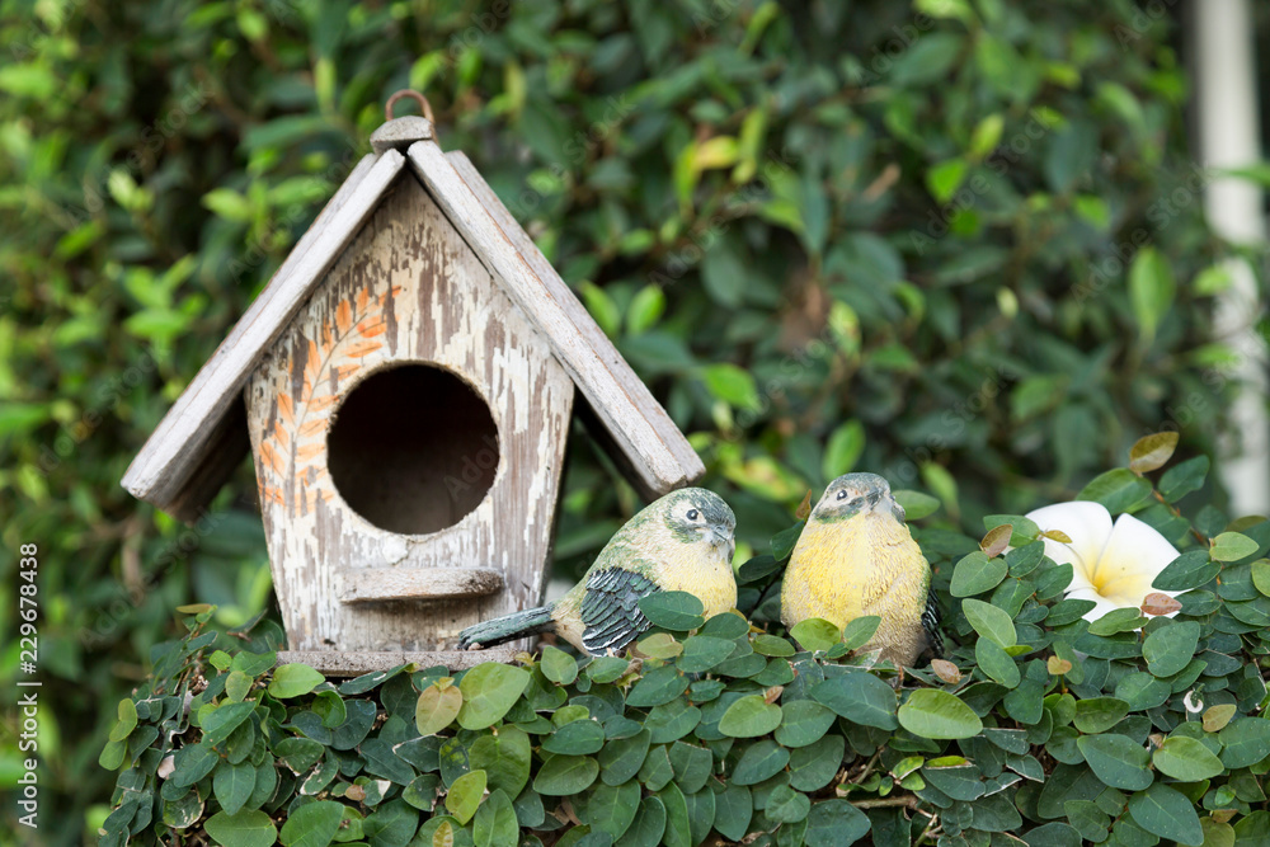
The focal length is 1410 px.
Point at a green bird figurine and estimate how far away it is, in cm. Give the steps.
Position in the image: (634, 574)
Opposite edges: (461, 648), (735, 523)
Span in pixels = √((735 − 461)² + (648 − 523)²) = 301 px
Physical span ≈ 9.4 cm
Depth = focal length × physical span ÷ span in pixels = 1410 × 9.4 ÷ 301 = 44.0 cm
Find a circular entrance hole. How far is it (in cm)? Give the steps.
Position in the image: (413, 448)
Opposite edges: (328, 466), (497, 433)
Span in pixels = √((497 − 328)² + (466 − 433)²) = 172 px
Physical span ≈ 7.2 cm
Depth = focal length × physical span ÷ span in pixels = 1410 × 7.2 ÷ 172 = 59.0 cm
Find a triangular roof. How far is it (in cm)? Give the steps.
Position in the image: (499, 249)
Opposite edges: (194, 376), (586, 315)
Span in pixels = √((586 − 194)² + (376 − 315)²) = 397 px
Physical span ≈ 12.8 cm
Depth = focal length × physical span ÷ span in pixels = 1410 × 12.8 ÷ 397 = 45.5 cm
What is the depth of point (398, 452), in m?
0.592
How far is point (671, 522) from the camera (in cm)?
44.0
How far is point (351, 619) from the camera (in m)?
0.474
